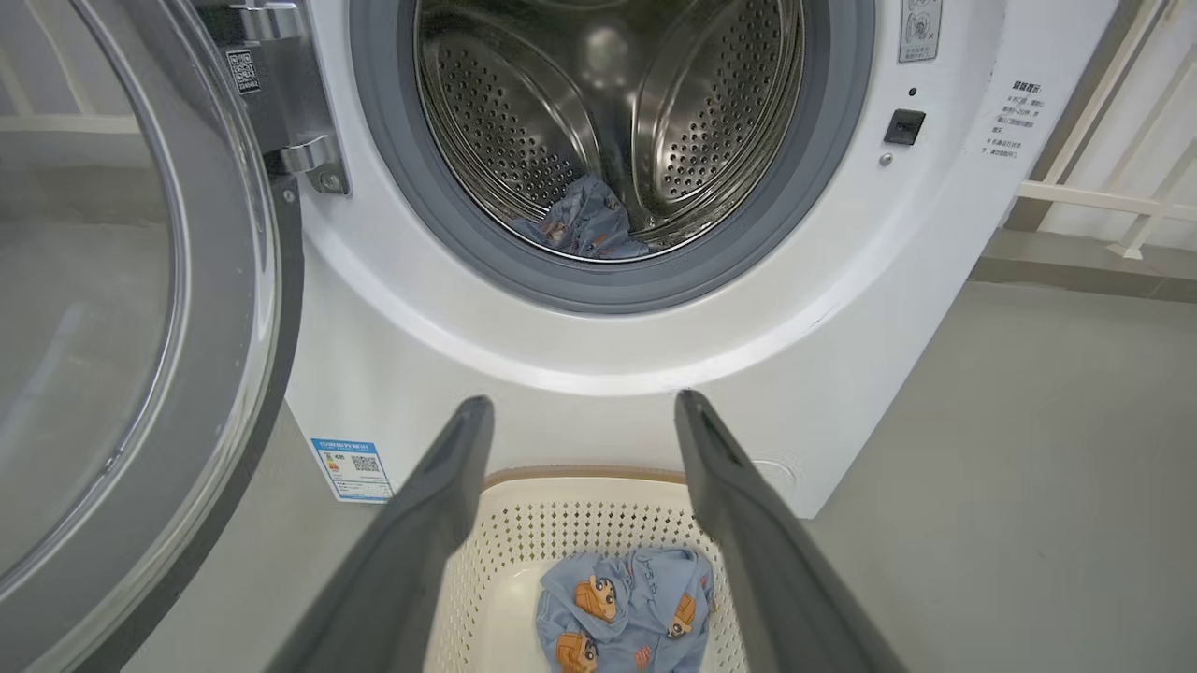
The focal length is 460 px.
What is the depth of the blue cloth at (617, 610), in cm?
43.1
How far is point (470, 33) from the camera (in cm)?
54.0
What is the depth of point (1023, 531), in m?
0.564
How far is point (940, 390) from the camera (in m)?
0.774
